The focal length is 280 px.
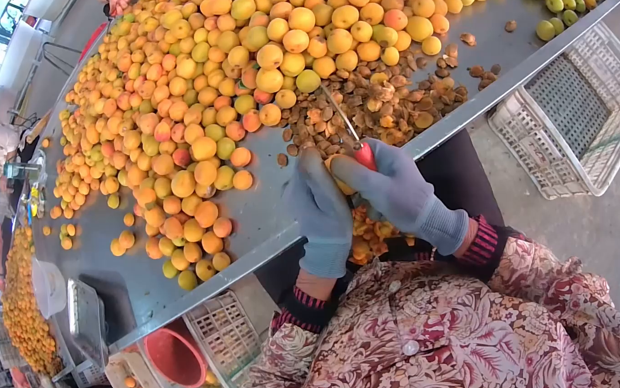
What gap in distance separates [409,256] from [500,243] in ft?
0.56

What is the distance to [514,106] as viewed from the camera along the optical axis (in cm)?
52.8

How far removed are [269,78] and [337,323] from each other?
379 mm

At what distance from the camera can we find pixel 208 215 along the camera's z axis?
0.48 m

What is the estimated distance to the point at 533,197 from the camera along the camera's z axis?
25.24 inches

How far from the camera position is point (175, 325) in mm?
701

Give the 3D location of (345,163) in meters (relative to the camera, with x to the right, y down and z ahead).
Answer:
(0.032, -0.027, 0.248)

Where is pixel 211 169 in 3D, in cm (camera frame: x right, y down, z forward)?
(-17.5, -4.2, 47.1)

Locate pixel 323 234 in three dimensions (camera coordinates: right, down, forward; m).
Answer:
(0.013, 0.042, 0.286)

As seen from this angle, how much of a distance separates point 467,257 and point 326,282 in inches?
5.89

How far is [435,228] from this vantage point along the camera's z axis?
231mm

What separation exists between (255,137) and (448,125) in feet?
1.09

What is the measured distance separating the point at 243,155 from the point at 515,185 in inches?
29.38

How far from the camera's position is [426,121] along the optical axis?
381 millimetres

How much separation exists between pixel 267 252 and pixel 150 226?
0.919ft

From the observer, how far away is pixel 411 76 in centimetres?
42.0

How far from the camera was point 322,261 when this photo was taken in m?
0.29

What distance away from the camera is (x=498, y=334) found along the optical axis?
149 mm
